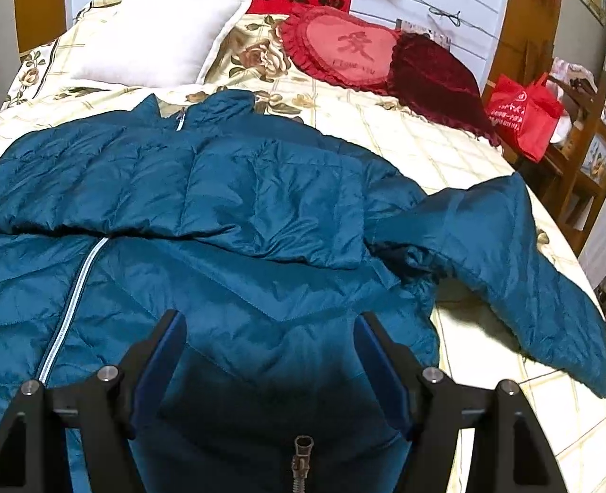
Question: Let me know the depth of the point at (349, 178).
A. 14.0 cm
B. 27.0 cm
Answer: B.

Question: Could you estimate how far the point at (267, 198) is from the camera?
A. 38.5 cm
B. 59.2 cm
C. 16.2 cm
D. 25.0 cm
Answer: D.

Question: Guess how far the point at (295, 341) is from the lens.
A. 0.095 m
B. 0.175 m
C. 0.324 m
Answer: B.

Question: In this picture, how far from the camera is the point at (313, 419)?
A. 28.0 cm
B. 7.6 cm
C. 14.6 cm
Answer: C.

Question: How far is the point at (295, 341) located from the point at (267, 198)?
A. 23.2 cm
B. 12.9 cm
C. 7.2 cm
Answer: B.

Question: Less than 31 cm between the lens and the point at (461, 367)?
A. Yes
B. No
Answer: A.

